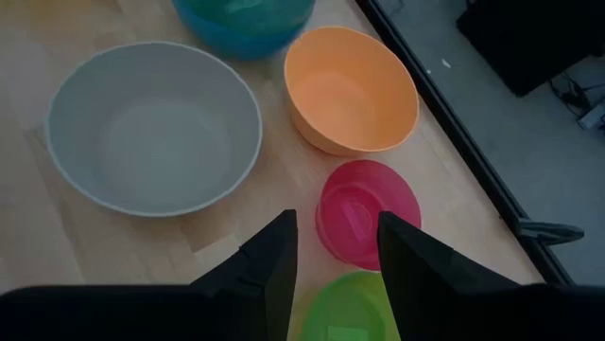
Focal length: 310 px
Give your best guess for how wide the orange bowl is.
I'd put it at 151 mm.
